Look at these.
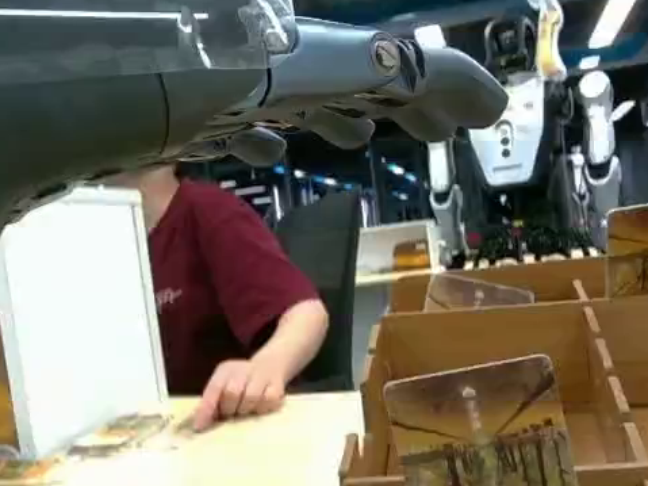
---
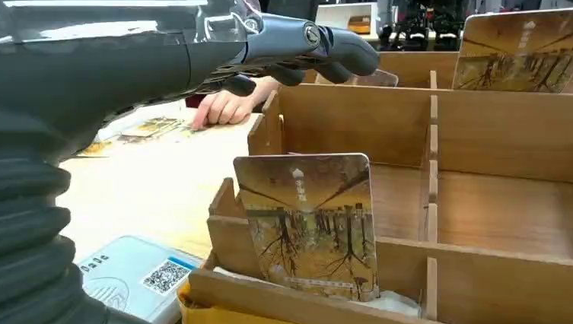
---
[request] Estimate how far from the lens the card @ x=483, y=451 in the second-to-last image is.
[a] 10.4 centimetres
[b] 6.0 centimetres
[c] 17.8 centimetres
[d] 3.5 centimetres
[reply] c
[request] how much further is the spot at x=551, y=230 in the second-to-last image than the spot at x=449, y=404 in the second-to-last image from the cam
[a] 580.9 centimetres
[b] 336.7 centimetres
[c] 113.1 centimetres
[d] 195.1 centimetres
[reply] d
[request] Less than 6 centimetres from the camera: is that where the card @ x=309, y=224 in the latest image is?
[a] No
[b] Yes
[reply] a
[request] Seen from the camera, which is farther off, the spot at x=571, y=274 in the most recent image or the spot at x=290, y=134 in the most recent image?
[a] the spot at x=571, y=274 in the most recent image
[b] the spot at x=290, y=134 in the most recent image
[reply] b
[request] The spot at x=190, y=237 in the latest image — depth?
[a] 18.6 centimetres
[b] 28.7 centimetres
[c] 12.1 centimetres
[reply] b
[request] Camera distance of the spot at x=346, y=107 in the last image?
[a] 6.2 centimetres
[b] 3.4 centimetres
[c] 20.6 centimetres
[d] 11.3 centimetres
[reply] c
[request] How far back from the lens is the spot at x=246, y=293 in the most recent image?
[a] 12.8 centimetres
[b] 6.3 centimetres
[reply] a
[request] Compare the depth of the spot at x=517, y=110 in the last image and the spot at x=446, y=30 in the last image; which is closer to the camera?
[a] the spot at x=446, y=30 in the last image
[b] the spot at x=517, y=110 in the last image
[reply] b
